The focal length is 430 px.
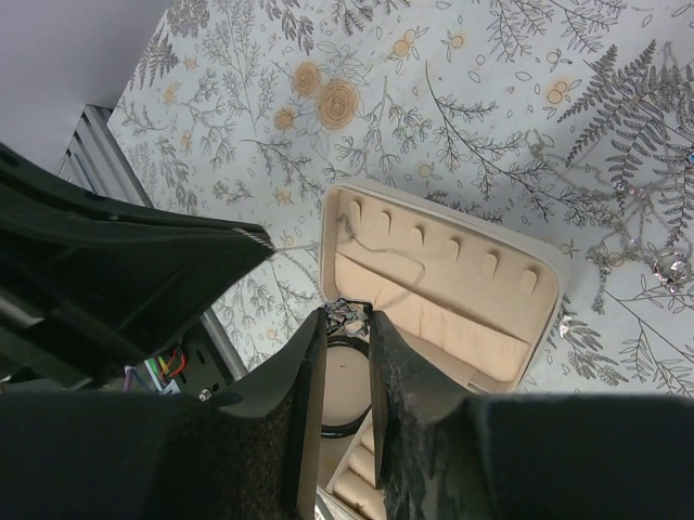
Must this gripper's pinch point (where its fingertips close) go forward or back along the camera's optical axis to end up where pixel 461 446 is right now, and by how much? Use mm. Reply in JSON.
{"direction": "back", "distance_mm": 114}

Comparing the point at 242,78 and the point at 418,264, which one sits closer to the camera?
the point at 418,264

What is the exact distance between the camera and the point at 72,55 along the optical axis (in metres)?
0.477

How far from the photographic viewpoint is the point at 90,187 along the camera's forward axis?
0.529 m

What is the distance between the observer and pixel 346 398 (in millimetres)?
313

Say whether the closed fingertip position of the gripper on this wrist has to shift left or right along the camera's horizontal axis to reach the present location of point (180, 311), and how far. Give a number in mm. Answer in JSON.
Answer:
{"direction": "left", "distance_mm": 81}

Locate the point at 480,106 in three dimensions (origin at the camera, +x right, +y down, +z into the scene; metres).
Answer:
(0.087, -0.106, 0.283)

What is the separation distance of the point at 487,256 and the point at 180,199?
0.336 meters

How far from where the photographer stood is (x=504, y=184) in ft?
0.914

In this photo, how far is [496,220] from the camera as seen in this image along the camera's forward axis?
0.283 meters

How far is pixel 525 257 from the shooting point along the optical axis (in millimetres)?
227

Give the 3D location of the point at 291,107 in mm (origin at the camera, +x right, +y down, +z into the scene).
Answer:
(-52, -136, 366)

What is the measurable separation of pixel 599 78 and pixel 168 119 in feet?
1.314

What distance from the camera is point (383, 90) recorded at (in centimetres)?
32.0

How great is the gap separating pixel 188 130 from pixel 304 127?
0.152m

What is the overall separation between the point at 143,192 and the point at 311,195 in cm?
24.2

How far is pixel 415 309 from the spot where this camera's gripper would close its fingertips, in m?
0.148

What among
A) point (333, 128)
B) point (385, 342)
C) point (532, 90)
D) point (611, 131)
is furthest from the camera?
point (333, 128)

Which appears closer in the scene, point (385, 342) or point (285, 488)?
point (285, 488)

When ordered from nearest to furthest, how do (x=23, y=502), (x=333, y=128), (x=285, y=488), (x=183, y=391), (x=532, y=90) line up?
(x=23, y=502)
(x=285, y=488)
(x=532, y=90)
(x=333, y=128)
(x=183, y=391)

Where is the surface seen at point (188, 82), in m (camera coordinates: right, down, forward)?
(-0.167, -0.187, 0.433)

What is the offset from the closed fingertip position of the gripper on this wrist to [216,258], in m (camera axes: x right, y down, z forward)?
(-0.062, -0.022, 0.050)

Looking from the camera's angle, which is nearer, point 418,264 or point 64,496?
point 64,496

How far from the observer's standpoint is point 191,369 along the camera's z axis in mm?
440

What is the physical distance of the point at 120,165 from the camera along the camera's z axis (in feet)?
1.645

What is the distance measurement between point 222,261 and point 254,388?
132mm

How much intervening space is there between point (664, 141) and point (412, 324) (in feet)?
0.602
